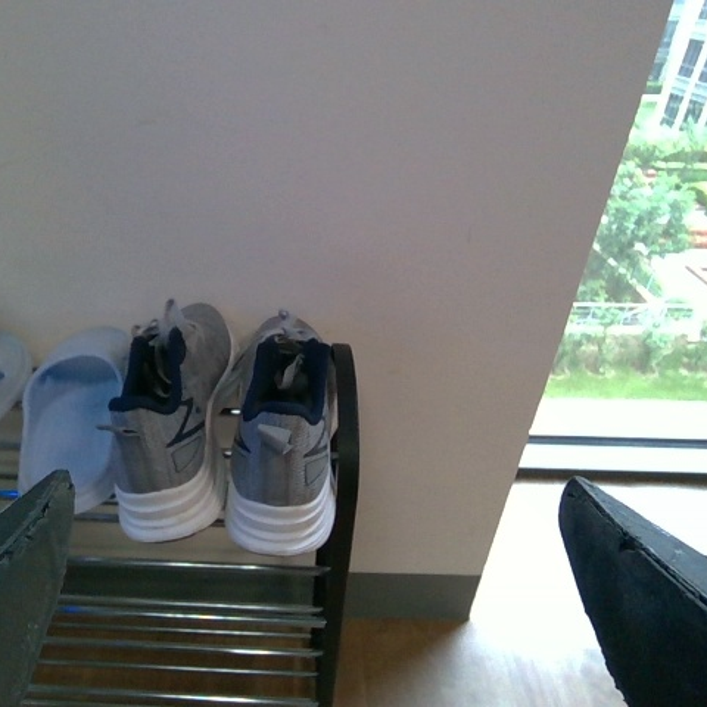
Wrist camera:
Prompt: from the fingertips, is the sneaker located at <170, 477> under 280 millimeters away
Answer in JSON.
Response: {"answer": false}

